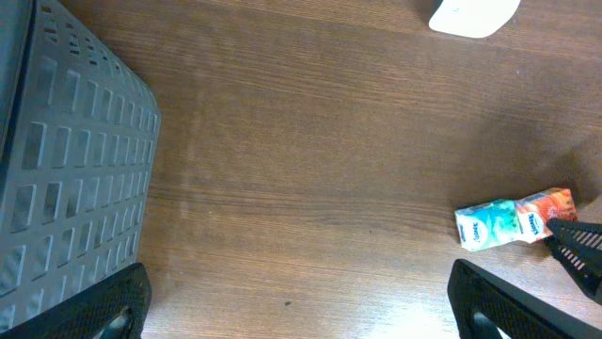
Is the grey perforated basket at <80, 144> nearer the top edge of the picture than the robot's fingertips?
yes

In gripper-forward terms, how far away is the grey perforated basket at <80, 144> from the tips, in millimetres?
around 134 mm

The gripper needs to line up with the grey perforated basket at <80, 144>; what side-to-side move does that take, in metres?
0.161 m to the left

